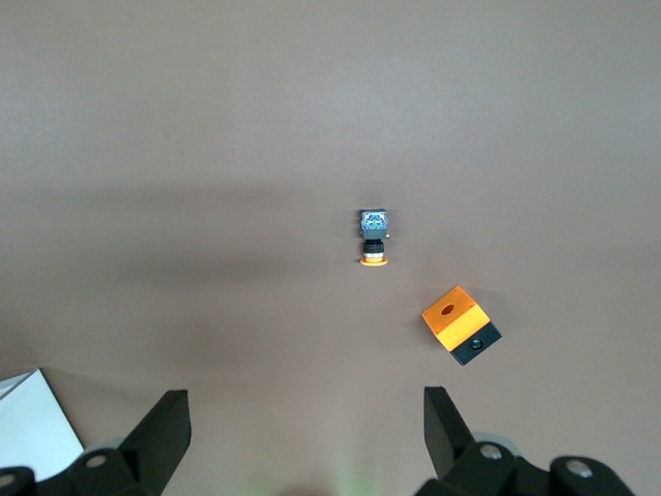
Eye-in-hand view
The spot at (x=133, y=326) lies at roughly 59.2 cm from the camera.
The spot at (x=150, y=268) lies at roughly 57.1 cm from the camera.
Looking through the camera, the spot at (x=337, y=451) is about 67.0 cm away.
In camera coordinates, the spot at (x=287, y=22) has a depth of 49.6 cm.
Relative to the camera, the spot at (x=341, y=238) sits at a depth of 57.4 cm.
